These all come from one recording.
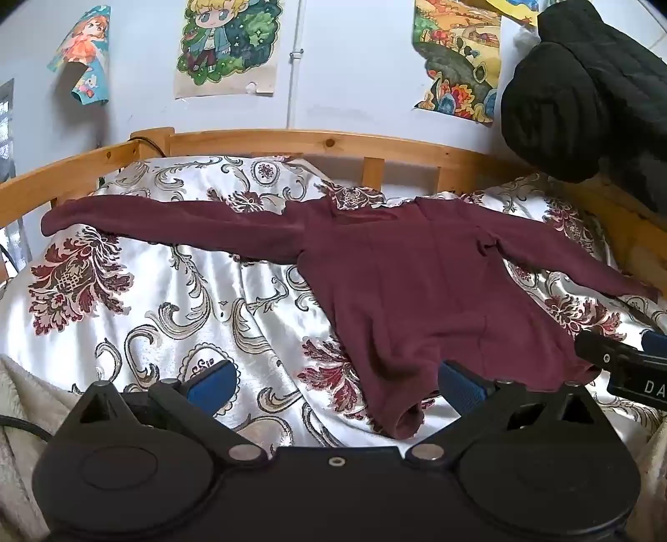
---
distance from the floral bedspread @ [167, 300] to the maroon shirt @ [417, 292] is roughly 0.337m
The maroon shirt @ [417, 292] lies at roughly 0.447m from the camera.
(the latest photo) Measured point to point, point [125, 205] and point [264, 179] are 0.299m apart.
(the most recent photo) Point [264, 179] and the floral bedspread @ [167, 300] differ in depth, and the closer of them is the floral bedspread @ [167, 300].
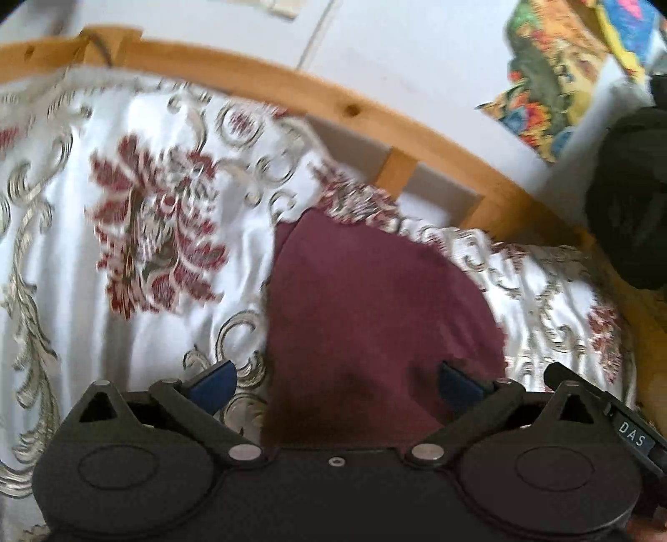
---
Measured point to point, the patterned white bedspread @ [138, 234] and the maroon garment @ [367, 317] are 0.215m apart.
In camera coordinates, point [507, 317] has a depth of 0.386m.
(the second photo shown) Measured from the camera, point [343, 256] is 0.324m away.
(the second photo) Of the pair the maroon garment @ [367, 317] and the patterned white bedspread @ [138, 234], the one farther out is the maroon garment.
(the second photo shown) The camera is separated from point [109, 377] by 0.150m.
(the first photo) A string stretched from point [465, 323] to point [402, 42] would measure 0.699m.
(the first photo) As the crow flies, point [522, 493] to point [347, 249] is 0.469m.
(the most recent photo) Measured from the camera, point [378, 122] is 0.420m away.
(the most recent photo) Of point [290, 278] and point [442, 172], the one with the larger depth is point [442, 172].
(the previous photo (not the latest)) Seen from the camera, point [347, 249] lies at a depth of 0.499m.
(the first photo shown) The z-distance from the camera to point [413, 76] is 0.642m.
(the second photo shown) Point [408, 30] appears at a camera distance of 0.377m.
